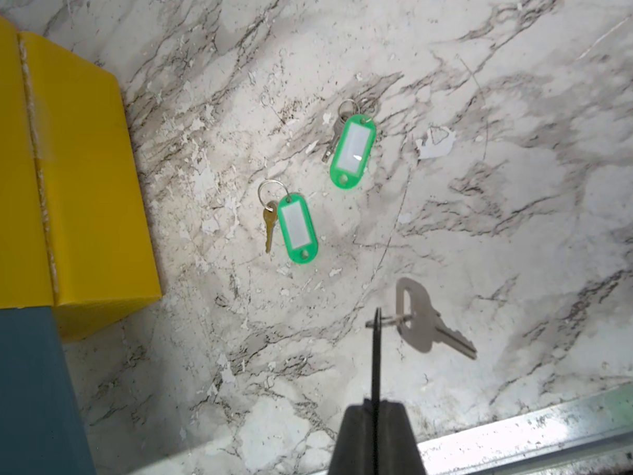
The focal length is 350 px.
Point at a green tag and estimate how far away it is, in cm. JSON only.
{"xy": [295, 215], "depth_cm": 24.9}
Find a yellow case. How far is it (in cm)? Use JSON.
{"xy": [103, 272], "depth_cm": 24.1}
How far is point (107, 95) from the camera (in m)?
0.30
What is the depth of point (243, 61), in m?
0.28
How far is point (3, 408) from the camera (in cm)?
17.0
